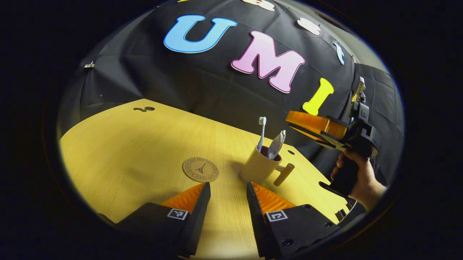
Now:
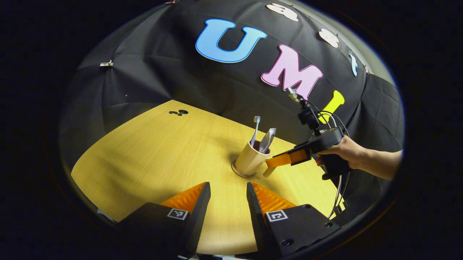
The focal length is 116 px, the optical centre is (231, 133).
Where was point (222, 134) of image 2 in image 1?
[186, 129]
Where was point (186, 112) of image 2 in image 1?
[152, 108]
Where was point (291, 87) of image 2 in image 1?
[269, 74]
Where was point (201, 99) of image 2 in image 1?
[170, 95]
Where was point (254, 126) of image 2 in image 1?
[230, 122]
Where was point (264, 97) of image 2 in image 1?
[237, 87]
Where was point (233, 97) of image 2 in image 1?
[202, 90]
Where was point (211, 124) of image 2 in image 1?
[177, 119]
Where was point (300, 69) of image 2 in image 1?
[277, 54]
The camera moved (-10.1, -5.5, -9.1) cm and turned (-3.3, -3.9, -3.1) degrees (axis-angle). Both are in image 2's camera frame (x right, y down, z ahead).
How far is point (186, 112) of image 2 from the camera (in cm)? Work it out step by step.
In image 1: (152, 108)
Lens distortion: too large to triangulate
Depth ≈ 56.0 cm
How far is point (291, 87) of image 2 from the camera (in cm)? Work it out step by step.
In image 1: (269, 74)
Lens distortion: too large to triangulate
Depth ≈ 55.0 cm
